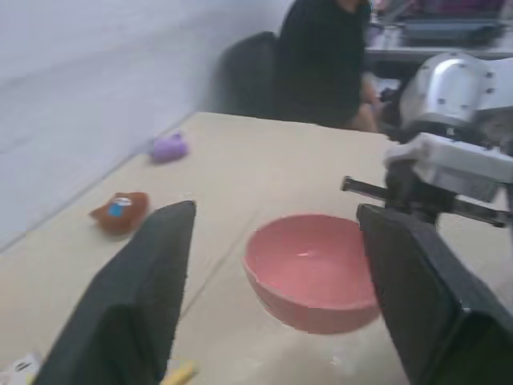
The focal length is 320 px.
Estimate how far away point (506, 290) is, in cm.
39.4
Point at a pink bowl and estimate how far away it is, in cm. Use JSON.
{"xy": [305, 261], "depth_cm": 27.8}
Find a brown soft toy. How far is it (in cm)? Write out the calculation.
Location: (123, 212)
Opposite edges: (102, 229), (147, 195)
Size in the image = √((147 − 102)² + (229 − 195)²) = 56 px
Real size ≈ 9.7 cm
Depth = focal length × real size / size in the image = 320 × 9.7 / 56 = 55.4 cm
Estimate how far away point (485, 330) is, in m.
0.060
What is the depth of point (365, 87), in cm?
108.1
